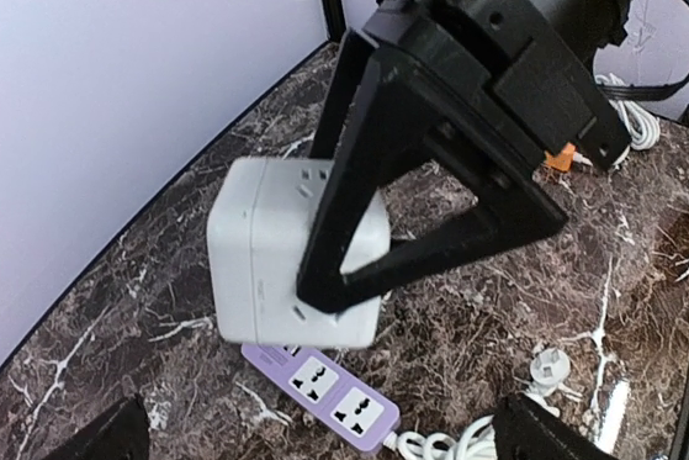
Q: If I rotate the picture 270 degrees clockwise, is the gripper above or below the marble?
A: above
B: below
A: B
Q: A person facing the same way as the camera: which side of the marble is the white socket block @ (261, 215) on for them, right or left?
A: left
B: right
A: A
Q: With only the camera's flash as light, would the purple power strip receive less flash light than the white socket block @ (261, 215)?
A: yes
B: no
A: A
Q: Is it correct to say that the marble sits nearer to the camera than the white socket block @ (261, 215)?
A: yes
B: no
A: B
